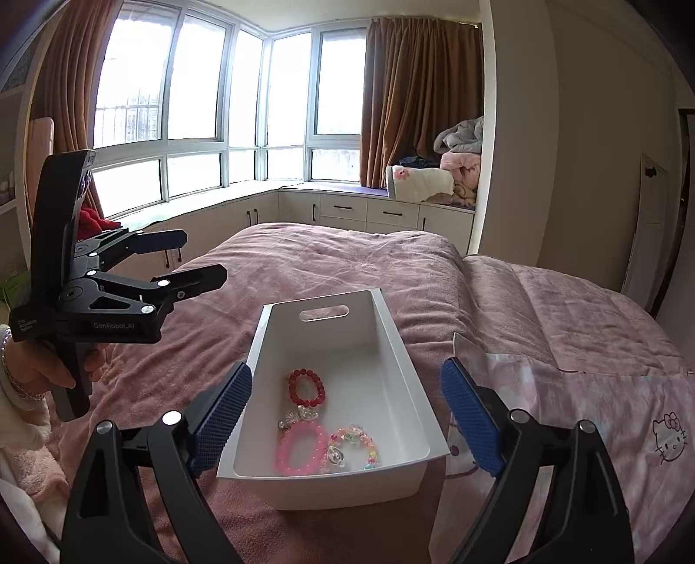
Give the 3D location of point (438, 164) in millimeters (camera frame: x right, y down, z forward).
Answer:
(629, -855, 1622)

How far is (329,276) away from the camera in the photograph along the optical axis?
26.79 inches

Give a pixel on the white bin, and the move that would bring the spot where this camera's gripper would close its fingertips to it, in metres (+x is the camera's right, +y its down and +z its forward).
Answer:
(393, 343), offset (0.052, 0.025, 0.165)

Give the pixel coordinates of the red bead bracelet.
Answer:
[306,386]

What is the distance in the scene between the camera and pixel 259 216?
1778mm

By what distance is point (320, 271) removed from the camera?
703 millimetres

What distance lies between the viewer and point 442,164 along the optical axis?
5.185ft

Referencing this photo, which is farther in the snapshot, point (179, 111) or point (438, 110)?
point (438, 110)

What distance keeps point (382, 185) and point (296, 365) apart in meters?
1.94

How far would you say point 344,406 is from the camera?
33.7 cm

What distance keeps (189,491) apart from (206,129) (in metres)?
2.50

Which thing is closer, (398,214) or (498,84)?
(498,84)

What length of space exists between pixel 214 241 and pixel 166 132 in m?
0.99

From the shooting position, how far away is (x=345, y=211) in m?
1.86

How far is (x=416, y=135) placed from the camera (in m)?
1.84

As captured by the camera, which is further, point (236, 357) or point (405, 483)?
point (236, 357)

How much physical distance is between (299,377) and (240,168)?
8.348ft

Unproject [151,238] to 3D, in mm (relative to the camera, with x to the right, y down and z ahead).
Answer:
(-180, -46, 195)

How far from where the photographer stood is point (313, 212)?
192.9cm
